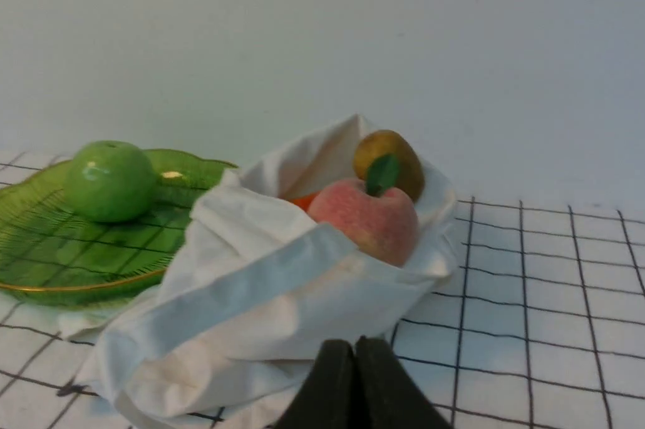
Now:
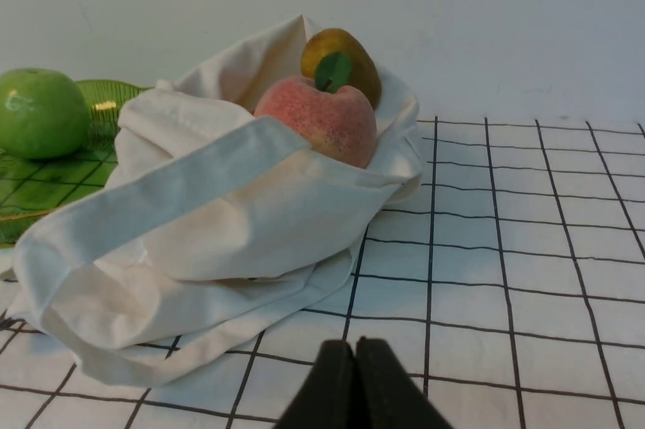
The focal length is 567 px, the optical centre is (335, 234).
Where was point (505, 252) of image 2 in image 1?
[531, 341]
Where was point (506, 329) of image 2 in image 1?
[529, 423]
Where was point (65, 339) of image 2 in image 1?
[129, 415]
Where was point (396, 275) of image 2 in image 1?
[427, 359]
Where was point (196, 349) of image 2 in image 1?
[239, 422]
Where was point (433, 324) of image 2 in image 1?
[460, 413]
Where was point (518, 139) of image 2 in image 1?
[551, 225]
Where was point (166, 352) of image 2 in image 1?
[211, 422]
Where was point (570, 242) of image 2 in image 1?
[593, 335]
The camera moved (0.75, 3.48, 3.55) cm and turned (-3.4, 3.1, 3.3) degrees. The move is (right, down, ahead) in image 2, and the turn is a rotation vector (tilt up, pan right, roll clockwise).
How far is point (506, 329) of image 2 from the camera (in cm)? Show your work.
Same point in image 1: (529, 423)
Lens distortion: small
Without the rotation = (529, 423) rotated by (3.4, -3.1, -3.3) degrees = (502, 373)
Disparity in y = 373 - 329 = 44 px
Pixels from centre = 373 - 234 = 139 px
Depth = (focal length · move down - pixels from centre · move ahead) / disparity = (567 · 3.48 - 139 · 3.55) / 44 = (1973.16 - 493.45) / 44 = 1479.71 / 44 = 33.6 cm
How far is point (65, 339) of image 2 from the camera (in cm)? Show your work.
Same point in image 1: (129, 415)
Lens distortion: small
Without the rotation = (129, 415) rotated by (3.4, -3.1, -3.3) degrees = (108, 394)
Disparity in y = 394 - 339 = 55 px
Pixels from centre = 394 - 234 = 160 px
Depth = (focal length · move down - pixels from centre · move ahead) / disparity = (567 · 3.48 - 160 · 3.55) / 55 = (1973.16 - 568) / 55 = 1405.16 / 55 = 25.5 cm
